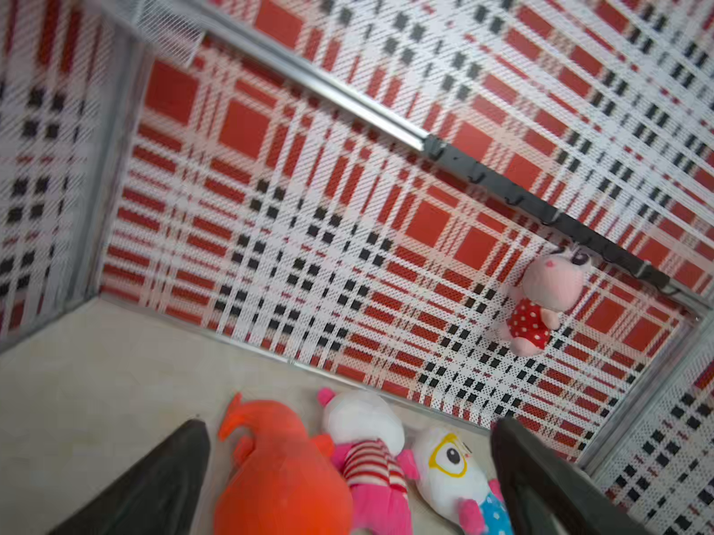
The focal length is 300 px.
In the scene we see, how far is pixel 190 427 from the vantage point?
93 mm

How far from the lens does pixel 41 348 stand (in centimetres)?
36.3

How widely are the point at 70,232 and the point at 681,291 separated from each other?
1.165 meters

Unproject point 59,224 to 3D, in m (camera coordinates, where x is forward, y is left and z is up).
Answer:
(0.436, 0.446, 0.061)

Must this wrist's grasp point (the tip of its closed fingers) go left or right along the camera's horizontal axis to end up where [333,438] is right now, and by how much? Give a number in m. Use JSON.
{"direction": "left", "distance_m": 0.029}

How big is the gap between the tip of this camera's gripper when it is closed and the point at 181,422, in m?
0.372

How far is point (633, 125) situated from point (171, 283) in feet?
2.945

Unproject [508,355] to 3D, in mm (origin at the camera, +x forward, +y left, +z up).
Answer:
(716, -353, -191)

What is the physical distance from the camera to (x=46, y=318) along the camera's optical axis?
15.83 inches

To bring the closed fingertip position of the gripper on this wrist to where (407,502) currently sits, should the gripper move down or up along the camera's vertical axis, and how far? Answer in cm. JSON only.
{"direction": "down", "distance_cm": 20.4}

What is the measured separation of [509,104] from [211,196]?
0.537 metres

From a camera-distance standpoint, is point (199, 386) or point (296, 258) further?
point (296, 258)

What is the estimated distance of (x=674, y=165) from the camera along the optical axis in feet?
1.982

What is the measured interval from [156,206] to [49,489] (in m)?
0.380

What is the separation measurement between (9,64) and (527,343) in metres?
0.793

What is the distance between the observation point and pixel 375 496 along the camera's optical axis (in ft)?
1.077

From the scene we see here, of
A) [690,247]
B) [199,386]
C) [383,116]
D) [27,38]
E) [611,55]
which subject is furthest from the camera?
[690,247]

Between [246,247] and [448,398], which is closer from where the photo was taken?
[246,247]

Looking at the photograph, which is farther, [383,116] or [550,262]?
[550,262]

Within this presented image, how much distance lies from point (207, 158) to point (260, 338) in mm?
337

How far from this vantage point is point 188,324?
0.536m

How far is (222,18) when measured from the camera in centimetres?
41.2

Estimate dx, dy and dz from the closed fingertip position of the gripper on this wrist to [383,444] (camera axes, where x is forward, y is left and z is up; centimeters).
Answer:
(30.8, -3.7, -17.1)

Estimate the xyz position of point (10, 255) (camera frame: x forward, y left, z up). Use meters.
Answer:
(0.380, 0.453, 0.015)

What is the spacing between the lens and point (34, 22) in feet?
0.980

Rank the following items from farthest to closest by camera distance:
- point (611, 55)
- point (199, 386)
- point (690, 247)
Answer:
1. point (690, 247)
2. point (611, 55)
3. point (199, 386)

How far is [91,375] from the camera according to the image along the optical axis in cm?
36.5
